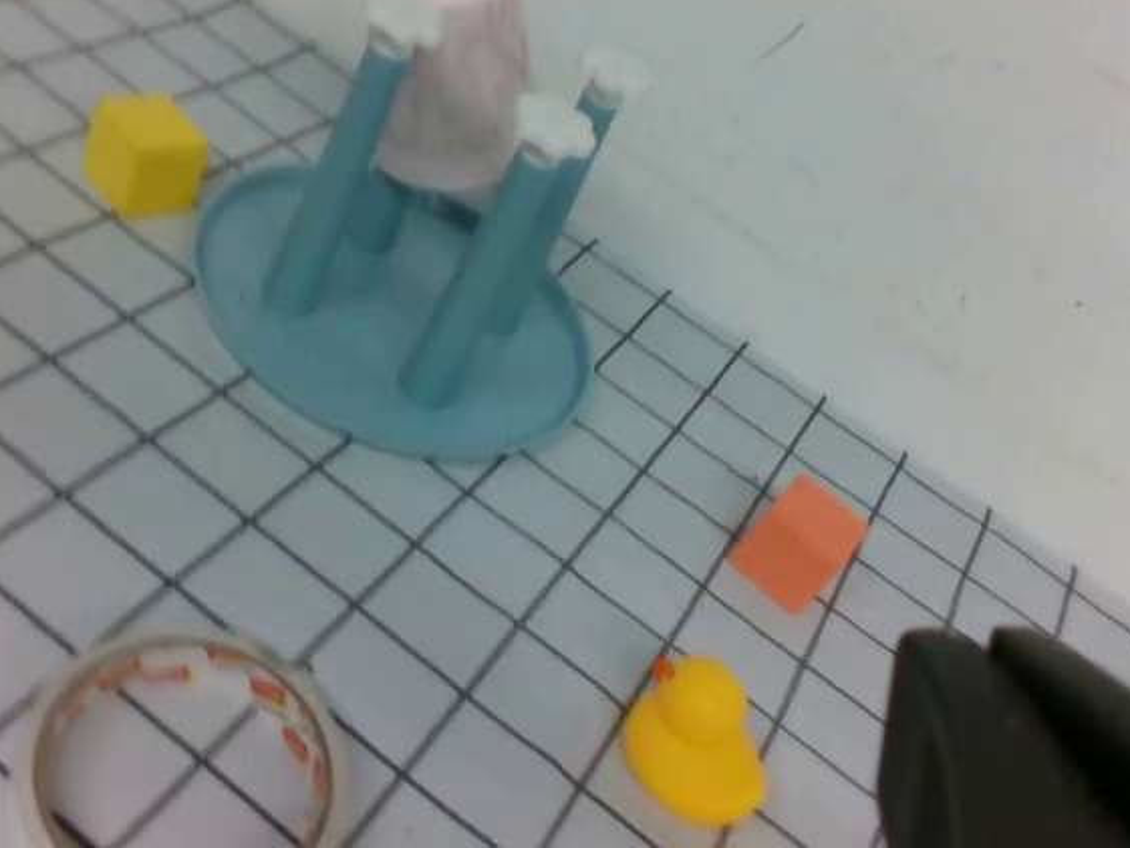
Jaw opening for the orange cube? 48 millimetres
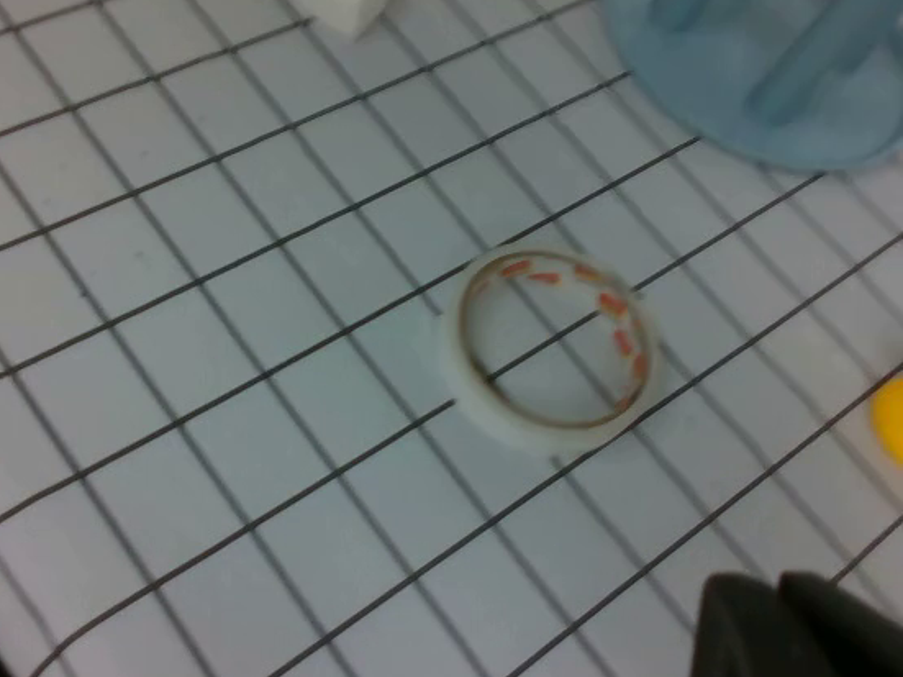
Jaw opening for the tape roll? 90 millimetres
